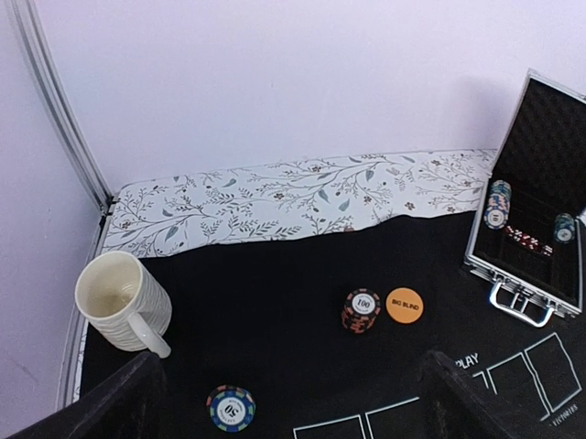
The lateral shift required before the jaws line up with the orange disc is six inches to the right.
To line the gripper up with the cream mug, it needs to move eight inches to the left.
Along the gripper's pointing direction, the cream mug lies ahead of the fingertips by nine inches.
